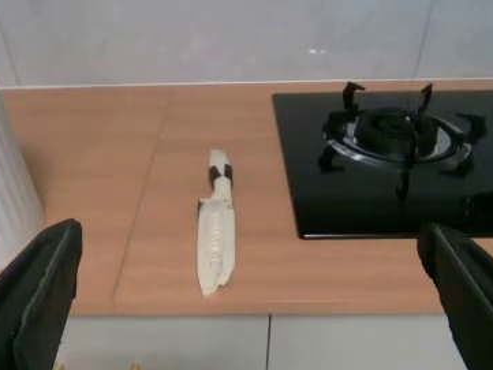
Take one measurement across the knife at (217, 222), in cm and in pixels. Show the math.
Real size: about 4.2 cm
Endpoints: (198, 222), (234, 222)
Apparent size = 234 - 198 = 36 px
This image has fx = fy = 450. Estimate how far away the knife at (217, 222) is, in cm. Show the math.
Depth = focal length * real size / apparent size = 450 * 4.2 / 36 = 52.5 cm
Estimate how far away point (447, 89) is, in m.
0.876
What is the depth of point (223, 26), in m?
0.849
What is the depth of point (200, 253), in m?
0.493
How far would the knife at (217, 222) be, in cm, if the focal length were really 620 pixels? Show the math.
Depth = focal length * real size / apparent size = 620 * 4.2 / 36 = 72.3 cm
